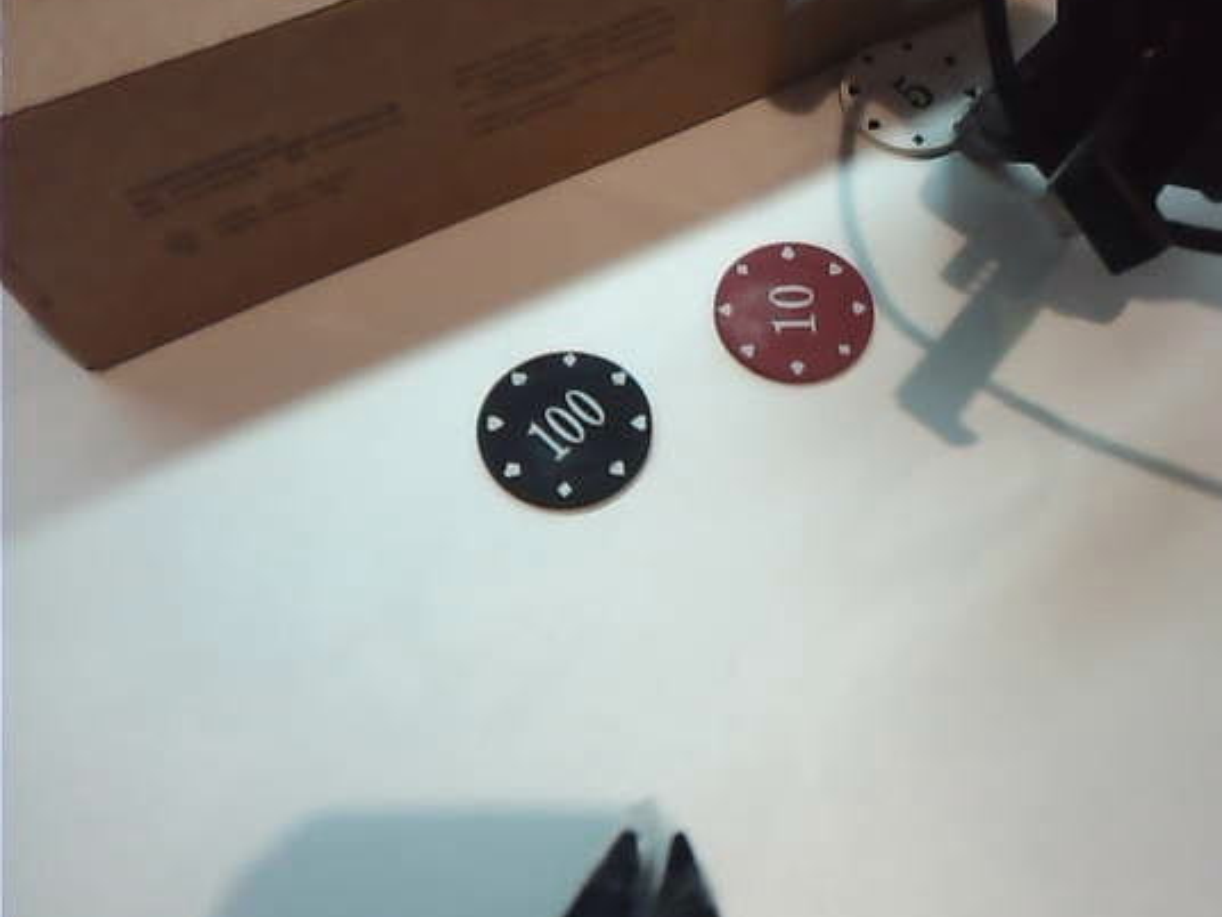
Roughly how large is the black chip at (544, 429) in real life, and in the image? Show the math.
Physical size ≈ 3.8 cm
Edges: (477, 429), (650, 429)
Apparent size = 650 − 477 = 173 px
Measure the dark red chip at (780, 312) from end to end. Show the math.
Physical size ≈ 3.8 cm
Edges: (717, 312), (874, 312)
Apparent size = 874 − 717 = 157 px
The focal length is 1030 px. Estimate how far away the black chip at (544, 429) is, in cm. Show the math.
Distance = focal length × physical size ÷ apparent size = 1030 × 3.8 ÷ 173 = 22.6 cm
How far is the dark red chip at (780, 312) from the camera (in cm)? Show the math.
Distance = focal length × physical size ÷ apparent size = 1030 × 3.8 ÷ 157 = 24.9 cm
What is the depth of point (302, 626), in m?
0.209
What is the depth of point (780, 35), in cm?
26.2
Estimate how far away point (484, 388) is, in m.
0.234
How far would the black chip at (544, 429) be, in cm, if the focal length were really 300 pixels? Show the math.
Distance = focal length × physical size ÷ apparent size = 300 × 3.8 ÷ 173 = 6.6 cm
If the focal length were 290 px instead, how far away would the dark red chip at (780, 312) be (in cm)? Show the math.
Distance = focal length × physical size ÷ apparent size = 290 × 3.8 ÷ 157 = 7.0 cm
